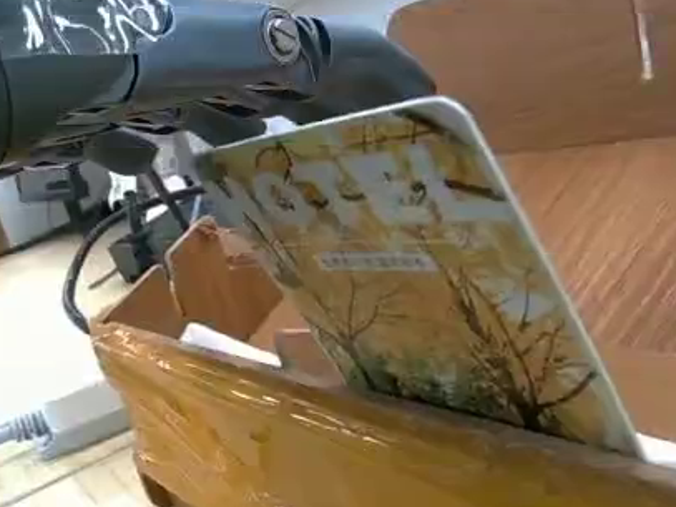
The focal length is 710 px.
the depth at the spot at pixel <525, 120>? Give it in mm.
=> 247 mm
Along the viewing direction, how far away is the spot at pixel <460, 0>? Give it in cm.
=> 25.0 cm
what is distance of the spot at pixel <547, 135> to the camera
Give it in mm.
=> 244 mm
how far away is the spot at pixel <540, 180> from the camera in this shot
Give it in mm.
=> 235 mm
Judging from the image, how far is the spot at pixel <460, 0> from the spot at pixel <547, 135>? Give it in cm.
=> 5.3 cm
